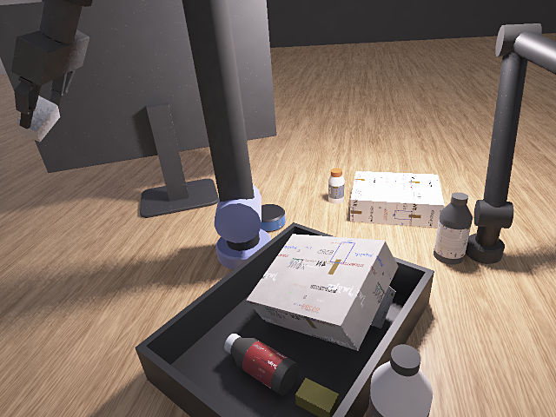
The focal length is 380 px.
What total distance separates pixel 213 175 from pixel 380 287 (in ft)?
2.642

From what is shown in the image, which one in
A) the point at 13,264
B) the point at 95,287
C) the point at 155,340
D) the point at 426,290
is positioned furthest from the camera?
the point at 13,264

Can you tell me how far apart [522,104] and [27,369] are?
193.4cm

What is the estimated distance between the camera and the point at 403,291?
703 mm

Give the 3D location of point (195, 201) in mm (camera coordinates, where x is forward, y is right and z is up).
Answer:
(1076, -233, 21)

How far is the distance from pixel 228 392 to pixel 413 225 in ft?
1.880

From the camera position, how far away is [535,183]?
3.417 feet

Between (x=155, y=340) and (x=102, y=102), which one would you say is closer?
(x=155, y=340)

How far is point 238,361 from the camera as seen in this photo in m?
0.572

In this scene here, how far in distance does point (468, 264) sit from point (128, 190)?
971 millimetres

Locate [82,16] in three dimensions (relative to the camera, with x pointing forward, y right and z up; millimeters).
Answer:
(847, -436, 430)

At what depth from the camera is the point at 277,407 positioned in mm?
537

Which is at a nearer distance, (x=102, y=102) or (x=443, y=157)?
(x=102, y=102)

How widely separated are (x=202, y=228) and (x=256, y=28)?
523 millimetres

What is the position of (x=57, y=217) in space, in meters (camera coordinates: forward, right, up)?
(1.072, -0.623, -0.026)

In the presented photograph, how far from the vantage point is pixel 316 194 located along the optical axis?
1.081m

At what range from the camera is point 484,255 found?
760 millimetres

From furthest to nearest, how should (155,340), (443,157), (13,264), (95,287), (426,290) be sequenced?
(443,157), (13,264), (95,287), (426,290), (155,340)

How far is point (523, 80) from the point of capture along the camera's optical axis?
67.9cm

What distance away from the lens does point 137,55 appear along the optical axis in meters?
0.913

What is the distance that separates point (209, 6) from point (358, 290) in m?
0.479

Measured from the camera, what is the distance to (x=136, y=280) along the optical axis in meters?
0.808

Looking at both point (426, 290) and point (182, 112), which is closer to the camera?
point (426, 290)
